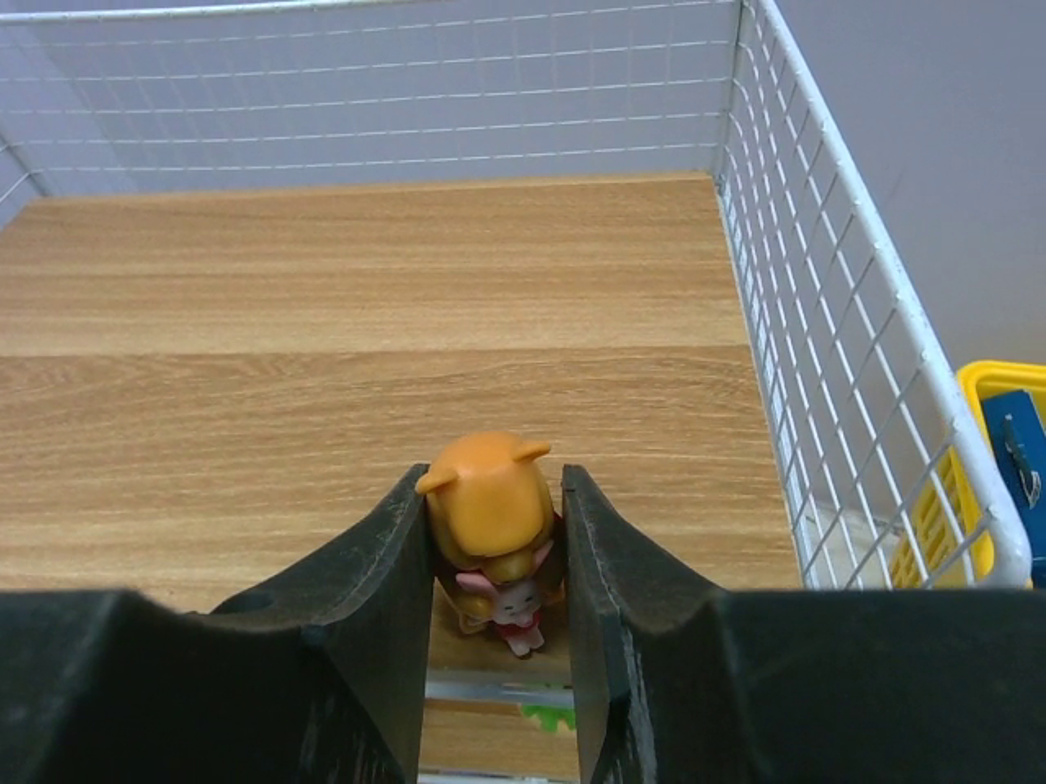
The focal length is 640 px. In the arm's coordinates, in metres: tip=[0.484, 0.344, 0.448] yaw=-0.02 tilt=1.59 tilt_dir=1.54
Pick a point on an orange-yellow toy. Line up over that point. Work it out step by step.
Orange-yellow toy: at (484, 489)
Going straight down, the gripper lands at: (508, 514)
Offset right in the image ≈ 0.001 m
Offset up in the image ≈ -0.022 m, ignoring height (the point only appears above the landing spot because of the viewpoint)
Image right, in the arm's axes = (cos(yaw), sin(yaw)) = (cos(-0.02), sin(-0.02)) = (1.000, -0.020)
Image up, in the arm's axes = (-sin(yaw), cos(yaw)) = (0.020, 1.000)
Move = offset right × image right + offset up × image up = 0.001 × (1.000, -0.020) + (-0.022) × (0.020, 1.000) = (0.001, -0.022) m
Goal = tip + move = (0.484, 0.344) + (0.001, -0.022) = (0.485, 0.322) m
Distance to move = √(0.001² + (-0.022)²) = 0.022 m
Already lined up (within 0.02 m)? 0.022 ≥ 0.02, so no
